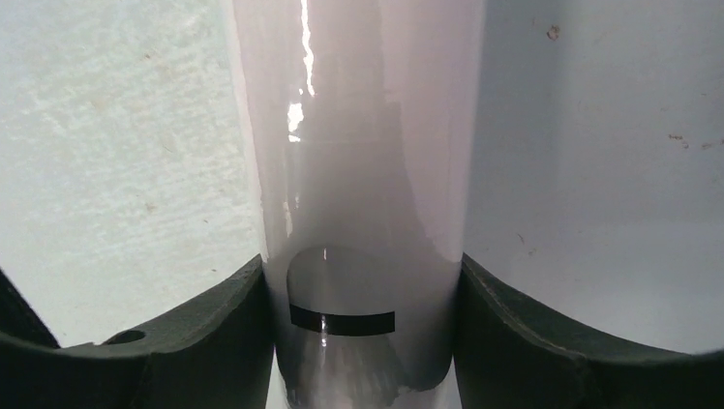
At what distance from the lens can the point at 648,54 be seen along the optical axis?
0.423 feet

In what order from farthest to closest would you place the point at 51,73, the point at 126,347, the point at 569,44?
the point at 51,73
the point at 569,44
the point at 126,347

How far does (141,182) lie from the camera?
0.547ft

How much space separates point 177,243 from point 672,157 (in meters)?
0.192

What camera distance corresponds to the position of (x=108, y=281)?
0.191 metres

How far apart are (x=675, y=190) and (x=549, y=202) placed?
0.044 m

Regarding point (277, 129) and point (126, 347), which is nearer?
point (126, 347)

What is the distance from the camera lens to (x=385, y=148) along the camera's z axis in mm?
89

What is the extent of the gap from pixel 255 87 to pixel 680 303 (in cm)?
18.3

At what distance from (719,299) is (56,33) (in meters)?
0.268

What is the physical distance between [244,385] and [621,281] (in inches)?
5.87

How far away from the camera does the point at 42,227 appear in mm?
181

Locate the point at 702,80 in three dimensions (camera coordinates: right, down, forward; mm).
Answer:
(109, -40, 131)

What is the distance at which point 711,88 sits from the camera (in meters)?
0.131

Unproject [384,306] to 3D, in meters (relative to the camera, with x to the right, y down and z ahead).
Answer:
(0.006, 0.025, 0.102)

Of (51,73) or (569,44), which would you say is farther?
(51,73)

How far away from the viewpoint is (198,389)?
69mm

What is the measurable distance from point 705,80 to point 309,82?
0.425ft

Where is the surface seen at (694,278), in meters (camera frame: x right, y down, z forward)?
(0.132, 0.029, 0.161)

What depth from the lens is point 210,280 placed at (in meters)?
0.185

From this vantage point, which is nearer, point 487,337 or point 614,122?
point 487,337

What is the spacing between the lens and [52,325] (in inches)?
8.14

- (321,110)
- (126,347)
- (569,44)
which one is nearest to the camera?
(126,347)
